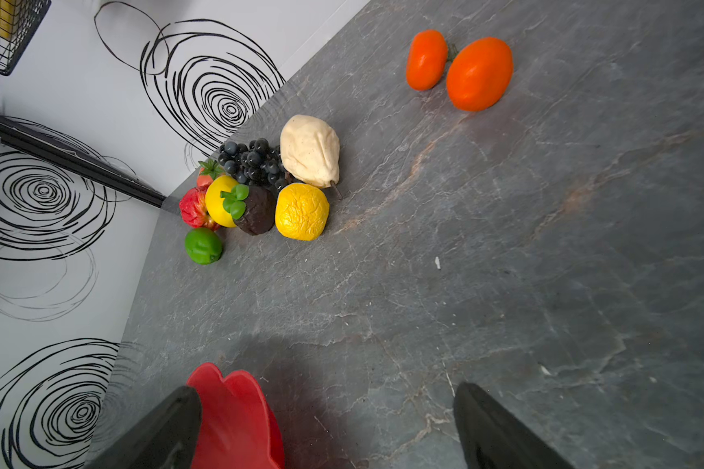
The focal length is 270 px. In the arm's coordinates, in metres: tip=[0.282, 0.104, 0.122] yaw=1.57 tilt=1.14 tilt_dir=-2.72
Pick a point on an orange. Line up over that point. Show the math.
Orange: pixel (482, 65)
Where the gripper would land: (445, 400)
Offset right in the picture ≈ 0.083 m
Offset up in the picture ≈ 0.187 m
Picture right, in the arm's axes = (cos(yaw), sin(yaw)) = (cos(1.57), sin(1.57)) = (0.001, 1.000)
Picture up, in the arm's axes = (-sin(yaw), cos(yaw)) = (-1.000, 0.001)
Move = offset right × picture right + offset up × picture up = 0.083 × (0.001, 1.000) + 0.187 × (-1.000, 0.001) = (-0.187, 0.083) m
Goal = tip + move = (0.282, 0.104) + (-0.187, 0.083) = (0.095, 0.187) m
Distance to move = √((-0.187)² + 0.083²) = 0.205 m
Lined up to begin with (within 0.02 m)? 0.205 ≥ 0.02, so no
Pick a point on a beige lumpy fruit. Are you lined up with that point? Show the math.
Beige lumpy fruit: pixel (308, 137)
Where the gripper would land: (445, 400)
Offset right in the picture ≈ -0.067 m
Offset up in the picture ≈ 0.220 m
Picture right, in the arm's axes = (cos(yaw), sin(yaw)) = (cos(1.57), sin(1.57)) = (0.001, 1.000)
Picture up, in the arm's axes = (-sin(yaw), cos(yaw)) = (-1.000, 0.001)
Move = offset right × picture right + offset up × picture up = -0.067 × (0.001, 1.000) + 0.220 × (-1.000, 0.001) = (-0.220, -0.067) m
Goal = tip + move = (0.282, 0.104) + (-0.220, -0.067) = (0.062, 0.037) m
Distance to move = √((-0.220)² + (-0.067)²) = 0.230 m
Lined up (within 0.02 m)? 0.230 ≥ 0.02, so no
